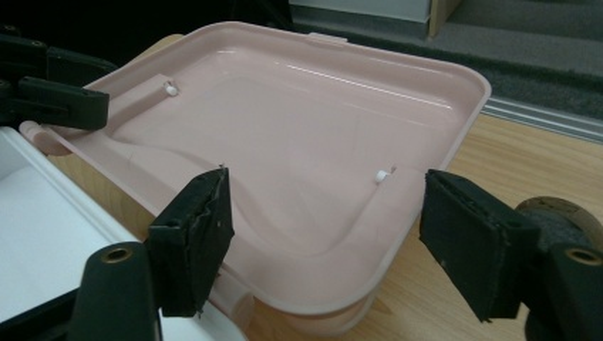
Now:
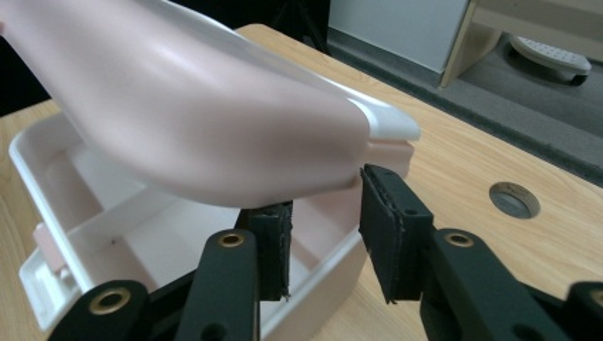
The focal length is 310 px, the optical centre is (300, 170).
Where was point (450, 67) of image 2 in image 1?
[435, 12]
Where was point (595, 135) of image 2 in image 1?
out of view
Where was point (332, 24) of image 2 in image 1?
[293, 2]
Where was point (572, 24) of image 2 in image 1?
out of view
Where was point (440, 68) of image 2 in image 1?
[424, 17]
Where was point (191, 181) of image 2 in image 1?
moved
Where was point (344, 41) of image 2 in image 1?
[313, 15]
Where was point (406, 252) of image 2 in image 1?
on the gripper
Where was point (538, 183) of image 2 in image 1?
[592, 188]
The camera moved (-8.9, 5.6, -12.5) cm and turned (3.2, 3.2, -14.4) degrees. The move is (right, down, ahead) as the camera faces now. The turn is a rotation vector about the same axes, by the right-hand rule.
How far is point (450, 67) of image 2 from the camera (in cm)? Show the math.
In image 1: (435, 12)
Lens distortion: small
Corrected for the turn = (435, 12) rotated by (-3.2, -3.2, 14.4) degrees = (443, 71)
Parallax in x = 443 - 450 = -7 px, too small to triangulate
Estimated depth ≈ 143.2 cm
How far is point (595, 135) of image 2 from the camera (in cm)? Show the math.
In image 1: out of view, so can't triangulate
Estimated depth ≈ 125.9 cm
